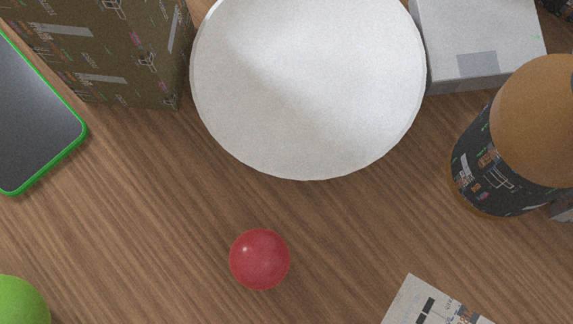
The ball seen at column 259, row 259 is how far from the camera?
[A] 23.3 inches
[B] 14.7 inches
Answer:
[B] 14.7 inches
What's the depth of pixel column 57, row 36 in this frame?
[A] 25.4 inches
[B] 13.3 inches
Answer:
[B] 13.3 inches
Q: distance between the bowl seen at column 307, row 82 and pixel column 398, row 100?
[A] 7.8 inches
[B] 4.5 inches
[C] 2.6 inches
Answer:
[C] 2.6 inches
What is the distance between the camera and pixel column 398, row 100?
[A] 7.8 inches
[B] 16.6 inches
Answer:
[B] 16.6 inches
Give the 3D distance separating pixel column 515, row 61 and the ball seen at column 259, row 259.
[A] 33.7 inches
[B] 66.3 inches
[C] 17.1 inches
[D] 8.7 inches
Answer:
[D] 8.7 inches
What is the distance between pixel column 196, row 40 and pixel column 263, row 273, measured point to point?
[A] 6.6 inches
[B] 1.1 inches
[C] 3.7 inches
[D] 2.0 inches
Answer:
[A] 6.6 inches
